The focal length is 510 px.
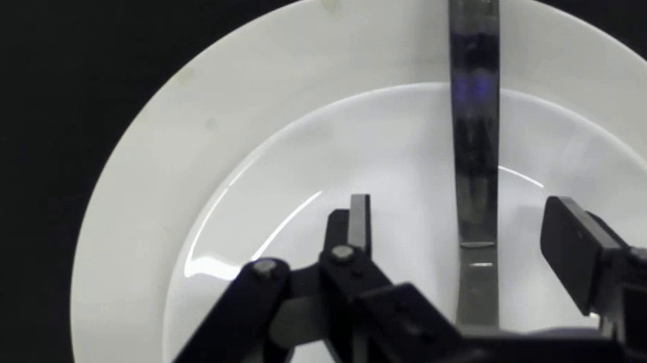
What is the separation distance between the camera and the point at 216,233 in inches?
7.31

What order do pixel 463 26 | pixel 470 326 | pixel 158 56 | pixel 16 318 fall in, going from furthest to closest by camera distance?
pixel 16 318, pixel 158 56, pixel 470 326, pixel 463 26

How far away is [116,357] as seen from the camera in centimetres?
19.7

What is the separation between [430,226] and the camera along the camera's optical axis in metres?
0.18

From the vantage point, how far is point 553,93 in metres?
0.16

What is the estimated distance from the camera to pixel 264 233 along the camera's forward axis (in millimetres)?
185

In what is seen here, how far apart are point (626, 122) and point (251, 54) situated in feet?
0.40

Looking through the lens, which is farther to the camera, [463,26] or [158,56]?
[158,56]

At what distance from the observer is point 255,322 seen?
0.10 metres

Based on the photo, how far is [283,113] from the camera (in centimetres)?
17.4

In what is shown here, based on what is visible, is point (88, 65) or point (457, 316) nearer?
point (457, 316)

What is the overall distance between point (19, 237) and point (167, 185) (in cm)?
7.8

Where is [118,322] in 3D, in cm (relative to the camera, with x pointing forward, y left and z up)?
(19.6, 7.4, -5.1)

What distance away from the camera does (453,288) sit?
0.608 ft

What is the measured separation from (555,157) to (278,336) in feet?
0.35

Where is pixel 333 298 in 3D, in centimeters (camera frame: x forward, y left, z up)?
(11.5, -0.3, -2.6)

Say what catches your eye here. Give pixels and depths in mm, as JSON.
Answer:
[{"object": "dark shiny knife", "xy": [475, 121], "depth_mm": 152}, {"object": "black mat", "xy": [17, 121], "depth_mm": 209}, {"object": "white plate", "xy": [128, 220], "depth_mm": 188}]

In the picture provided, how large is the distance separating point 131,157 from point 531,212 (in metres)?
0.14
